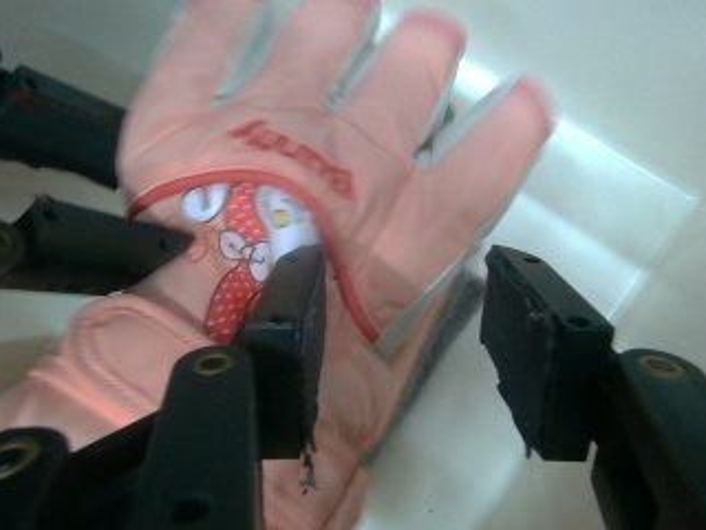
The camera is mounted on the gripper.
the spot at (343, 51) depth ... 4 inches.
the spot at (274, 389) z-depth ... 3 inches.
less depth (the spot at (347, 272) vs the spot at (446, 471)) ... The spot at (347, 272).
camera-to-spot at (468, 323) distance ... 8 inches.
